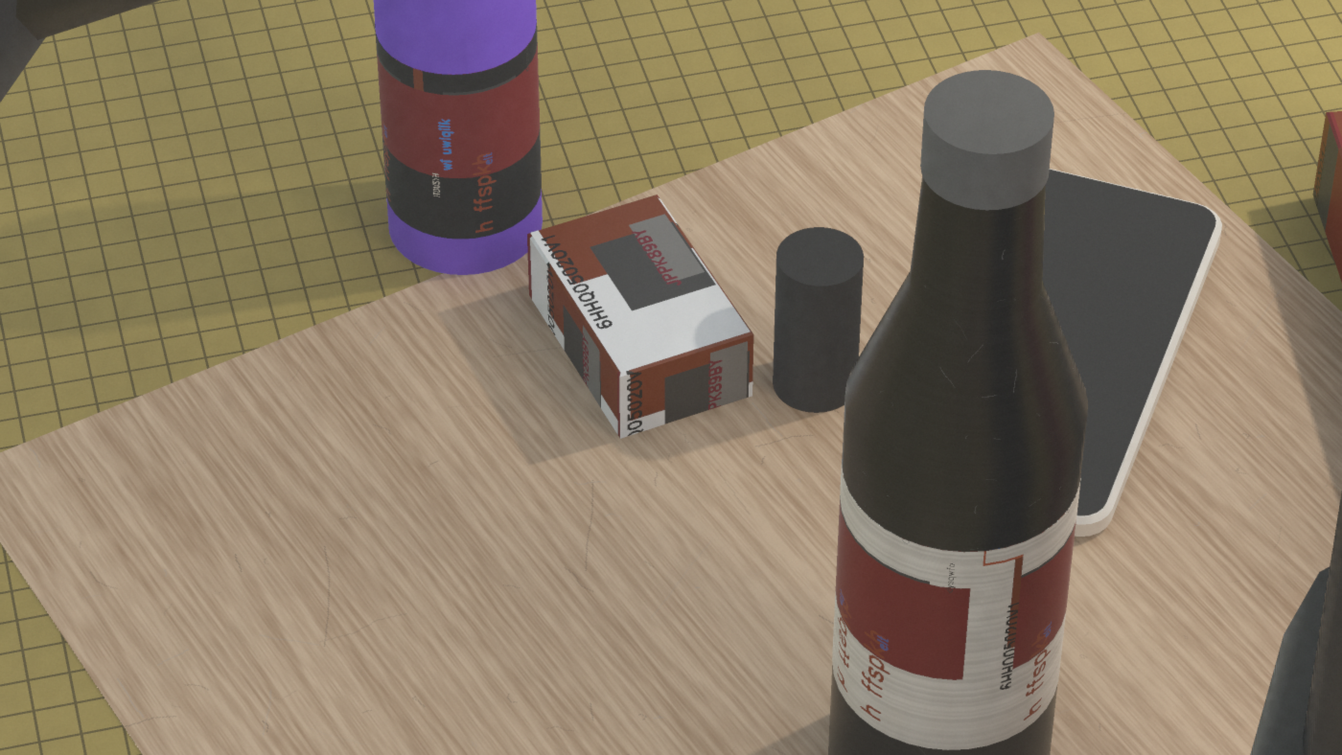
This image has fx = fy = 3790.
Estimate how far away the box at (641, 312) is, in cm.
112.6
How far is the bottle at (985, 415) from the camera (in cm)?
92.8
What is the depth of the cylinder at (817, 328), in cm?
116.8
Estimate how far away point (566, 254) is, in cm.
114.0
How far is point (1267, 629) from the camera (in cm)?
106.8
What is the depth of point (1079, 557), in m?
1.09
